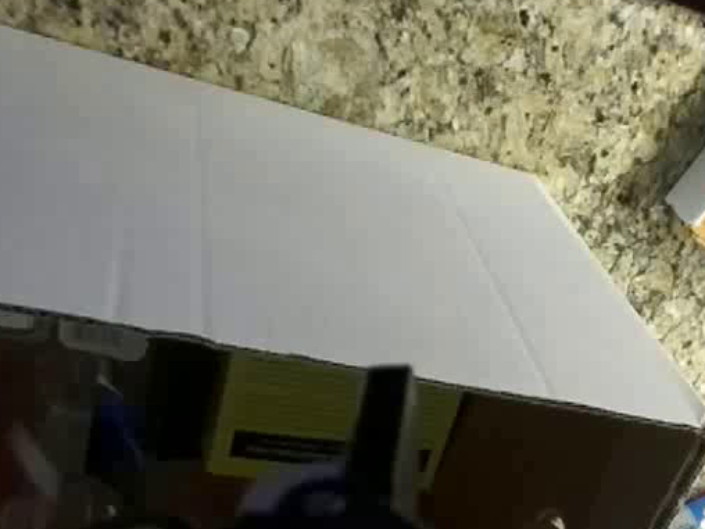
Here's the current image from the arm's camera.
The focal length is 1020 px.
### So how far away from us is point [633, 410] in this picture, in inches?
14.3 in.

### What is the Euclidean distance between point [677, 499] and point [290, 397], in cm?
24.6 cm.

